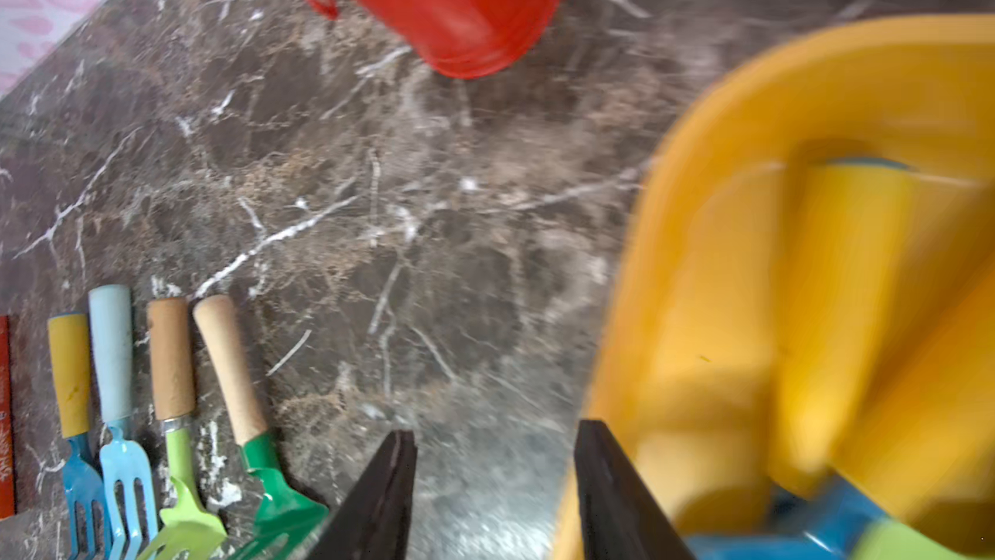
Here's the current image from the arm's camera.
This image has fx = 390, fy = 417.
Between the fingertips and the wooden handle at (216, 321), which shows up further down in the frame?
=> In the frame, the fingertips appear further down.
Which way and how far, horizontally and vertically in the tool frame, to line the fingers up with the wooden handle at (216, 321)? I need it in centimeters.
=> It's 17.9 centimeters to the left and 7.5 centimeters down in the gripper's frame.
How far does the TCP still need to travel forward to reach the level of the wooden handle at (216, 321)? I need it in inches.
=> 5.5 inches forward.
